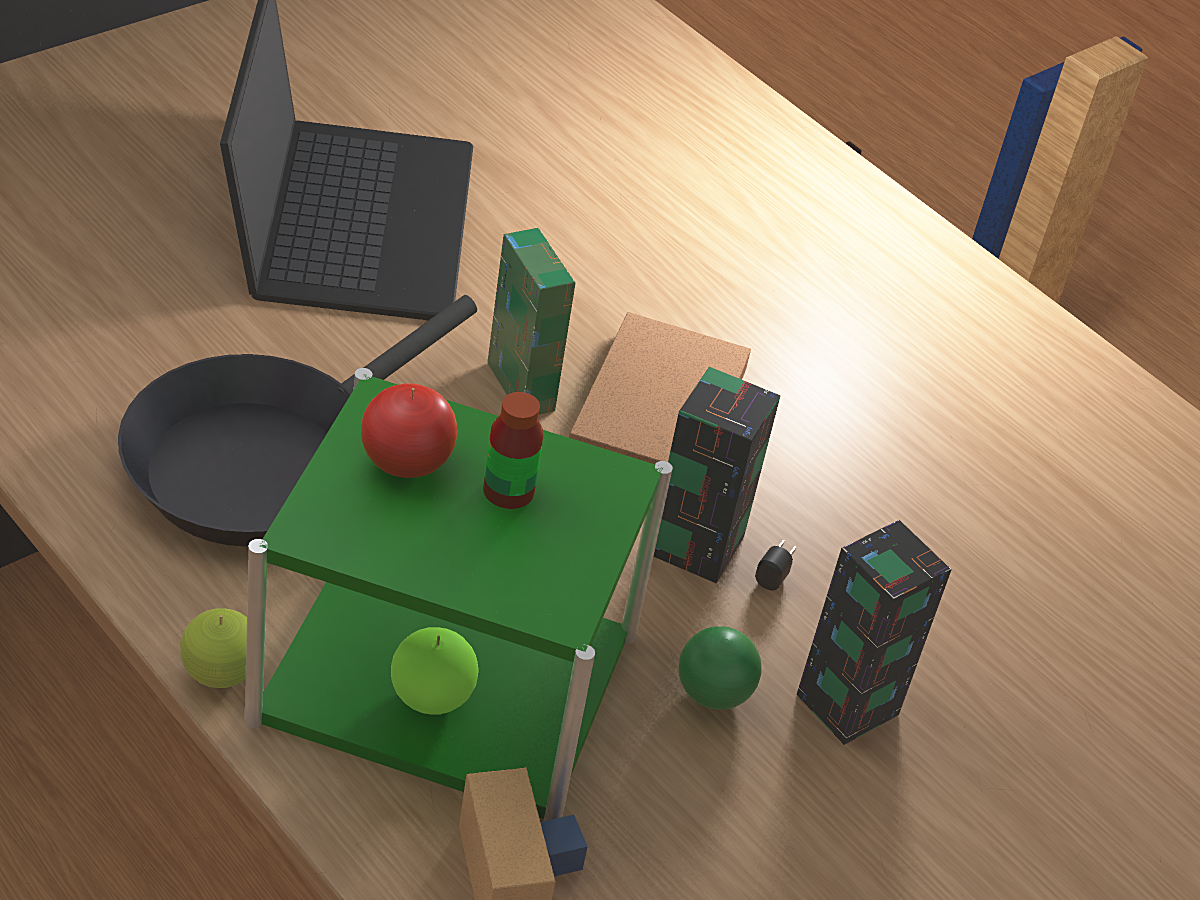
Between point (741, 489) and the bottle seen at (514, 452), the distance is one foot.
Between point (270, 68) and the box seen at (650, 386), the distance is two feet.
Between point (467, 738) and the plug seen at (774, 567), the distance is one foot.
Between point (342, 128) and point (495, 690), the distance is three feet.
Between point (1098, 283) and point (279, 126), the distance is six feet.
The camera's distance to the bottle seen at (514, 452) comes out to six feet.
